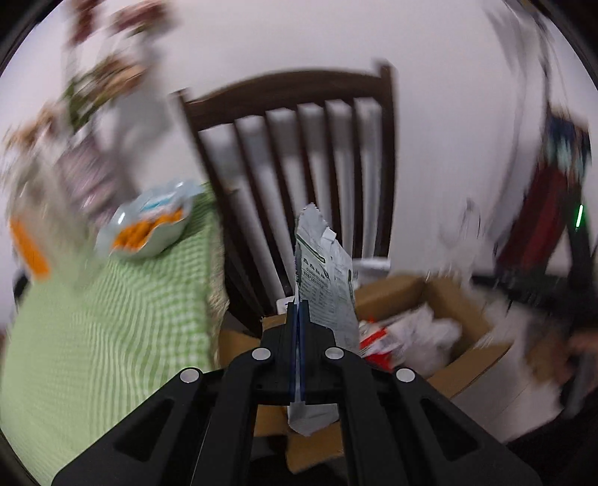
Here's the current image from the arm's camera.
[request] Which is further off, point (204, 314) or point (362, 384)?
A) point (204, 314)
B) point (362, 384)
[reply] A
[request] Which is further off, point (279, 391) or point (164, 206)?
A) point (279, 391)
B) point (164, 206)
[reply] B
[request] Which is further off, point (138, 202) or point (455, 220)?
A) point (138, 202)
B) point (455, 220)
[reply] B
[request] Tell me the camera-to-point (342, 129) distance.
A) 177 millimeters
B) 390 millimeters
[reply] B
